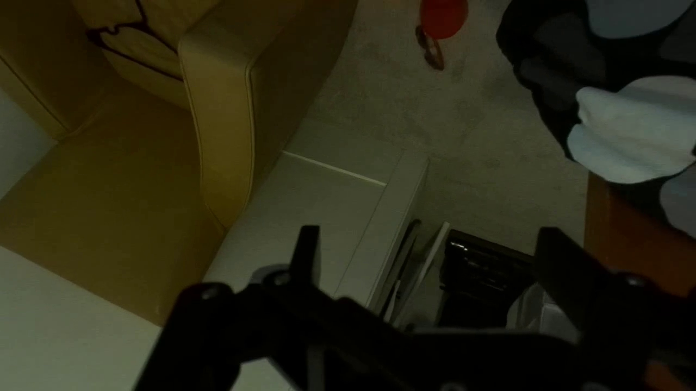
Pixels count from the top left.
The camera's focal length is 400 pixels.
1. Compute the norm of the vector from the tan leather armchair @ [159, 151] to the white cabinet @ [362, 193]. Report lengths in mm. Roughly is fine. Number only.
636
